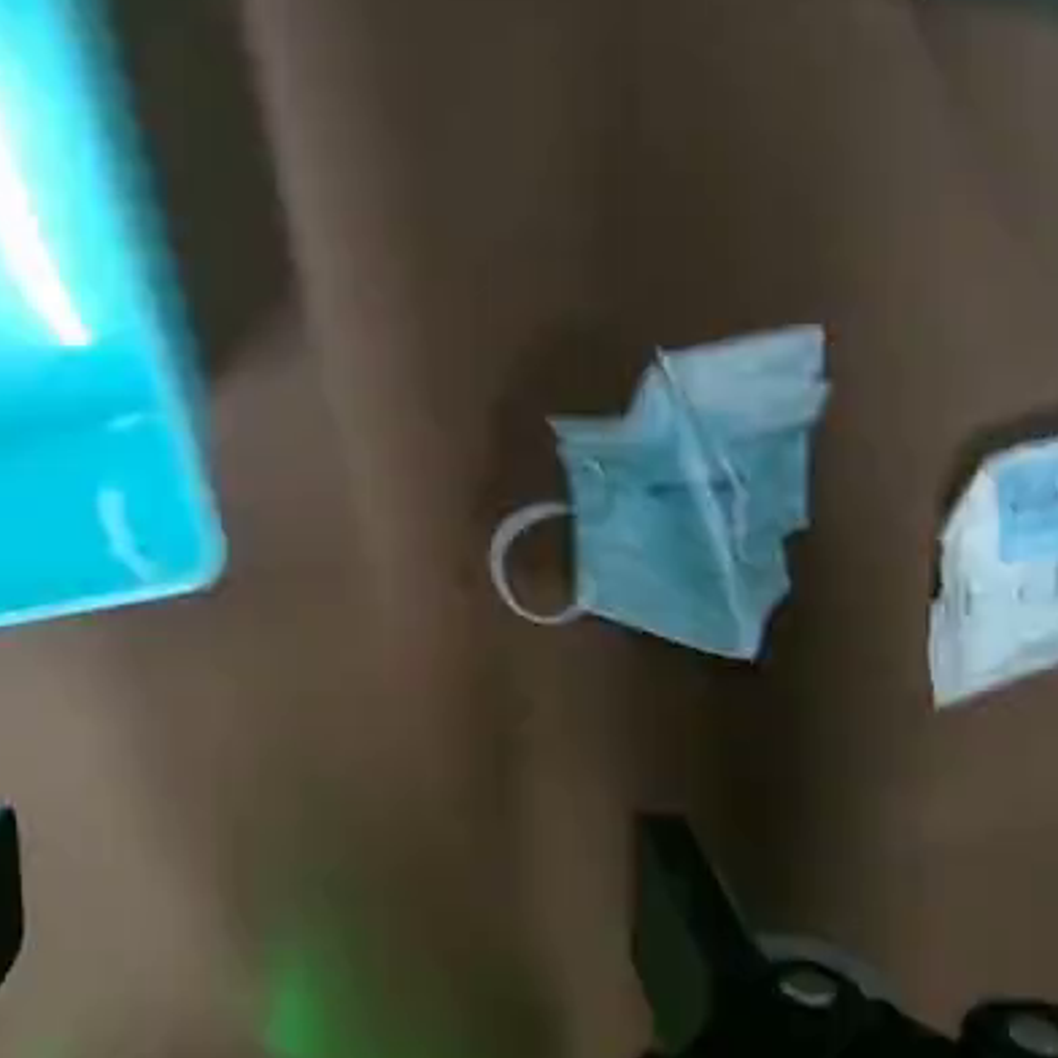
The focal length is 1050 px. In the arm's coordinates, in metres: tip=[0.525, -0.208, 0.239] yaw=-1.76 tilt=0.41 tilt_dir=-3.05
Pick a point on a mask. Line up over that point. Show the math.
Mask: at (686, 503)
Going straight down, the gripper lands at: (290, 290)
Error right in the picture ≈ 0.145 m
Error up in the picture ≈ -0.083 m
Picture right, in the arm's axes = (cos(yaw), sin(yaw)) = (cos(-1.76), sin(-1.76)) = (-0.188, -0.982)
Picture up, in the arm's axes = (-sin(yaw), cos(yaw)) = (0.982, -0.188)
Move = error right * picture right + error up * picture up = 0.145 * (-0.188, -0.982) + (-0.083) * (0.982, -0.188) = (-0.109, -0.127) m
Goal = tip + move = (0.525, -0.208) + (-0.109, -0.127) = (0.416, -0.335) m
Length of the move = sqrt((-0.109)^2 + (-0.127)^2) = 0.167 m
Lined up already (within 0.02 m)? 0.167 >= 0.02, so no
